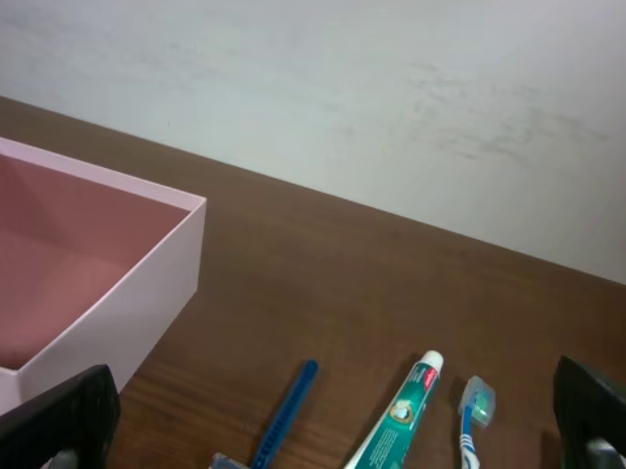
(1) Could you estimate how far the toothpaste tube located at (402, 416) is from the camera, in centimetres? A rough figure will do. Say it as you would aloud.
Solution: twenty-nine centimetres
(2) Okay, the blue toothbrush located at (475, 416) versus the spot at (355, 160): which one's closer to the camera?
Solution: the blue toothbrush located at (475, 416)
(3) What distance is the spot at (368, 25) from the camera at, in centimetres? A rough figure will do. Say it as you would aloud.
Solution: fifty-three centimetres
(4) What's nearer the camera in this picture, the spot at (175, 235) or the spot at (541, 140)?
Solution: the spot at (175, 235)
(5) At what distance from the camera does the blue razor located at (284, 416) appear, in centimetres? A rough figure will do. Say it as you would aloud.
Solution: twenty-eight centimetres
(6) farther from camera: the spot at (191, 276) than the spot at (425, 287)? Return a boolean.
Solution: false
(7) How far from the camera would you say the spot at (547, 171) is, in centimetres? A rough figure will do. Say it as you would aloud.
Solution: fifty-five centimetres
